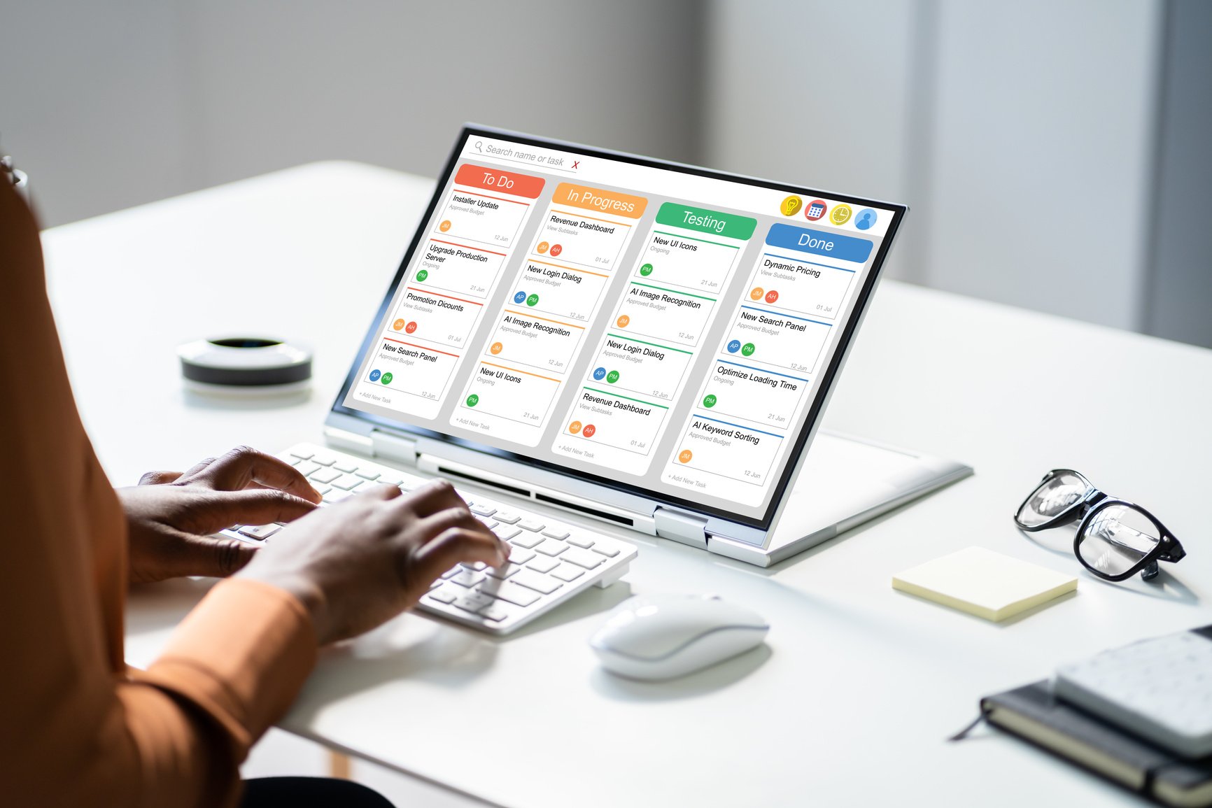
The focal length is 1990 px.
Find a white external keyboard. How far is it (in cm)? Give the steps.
Position in the image: (476, 585)
Endpoints: (280, 455), (607, 585)
Span in the image = sqrt((607 - 280)^2 + (585 - 455)^2) = 352 px
Actual span ≈ 20.8 cm
Depth = focal length * actual span / span in the image = 1990 * 20.8 / 352 = 117.6 cm
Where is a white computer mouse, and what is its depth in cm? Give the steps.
Position in the image: (674, 635)
Endpoints: (589, 645), (768, 624)
Span in the image = sqrt((768 - 589)^2 + (645 - 624)^2) = 180 px
Actual span ≈ 9.7 cm
Depth = focal length * actual span / span in the image = 1990 * 9.7 / 180 = 107.2 cm
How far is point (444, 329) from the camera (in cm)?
134.5
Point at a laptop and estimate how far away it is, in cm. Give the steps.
Position in the image: (617, 367)
Endpoints: (344, 385), (847, 349)
Span in the image = sqrt((847 - 344)^2 + (385 - 349)^2) = 504 px
Actual span ≈ 32.6 cm
Depth = focal length * actual span / span in the image = 1990 * 32.6 / 504 = 128.7 cm
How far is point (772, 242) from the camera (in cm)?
126.2
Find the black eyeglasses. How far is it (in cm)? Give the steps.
Position in the image: (1099, 527)
Endpoints: (1031, 492), (1180, 560)
Span in the image = sqrt((1180 - 1031)^2 + (560 - 492)^2) = 164 px
Actual span ≈ 10.0 cm
Depth = focal length * actual span / span in the image = 1990 * 10.0 / 164 = 121.3 cm
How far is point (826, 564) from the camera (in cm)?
121.0
